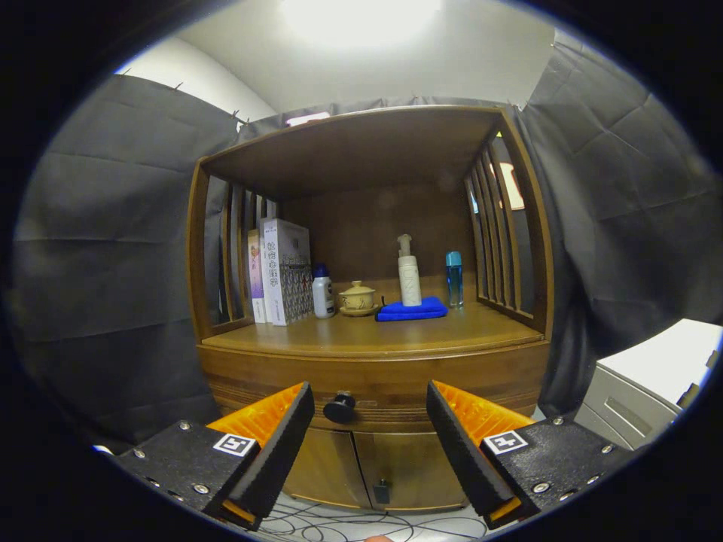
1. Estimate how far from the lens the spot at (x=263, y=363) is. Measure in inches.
The spot at (x=263, y=363) appears at a camera distance of 12.3in.
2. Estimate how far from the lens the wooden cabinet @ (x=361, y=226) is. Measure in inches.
The wooden cabinet @ (x=361, y=226) appears at a camera distance of 25.8in.
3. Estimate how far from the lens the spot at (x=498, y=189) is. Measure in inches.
The spot at (x=498, y=189) appears at a camera distance of 13.7in.
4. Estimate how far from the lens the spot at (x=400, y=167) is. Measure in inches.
The spot at (x=400, y=167) appears at a camera distance of 20.2in.
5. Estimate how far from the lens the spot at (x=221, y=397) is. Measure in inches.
The spot at (x=221, y=397) appears at a camera distance of 12.8in.
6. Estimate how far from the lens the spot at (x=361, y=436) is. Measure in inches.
The spot at (x=361, y=436) appears at a camera distance of 10.7in.
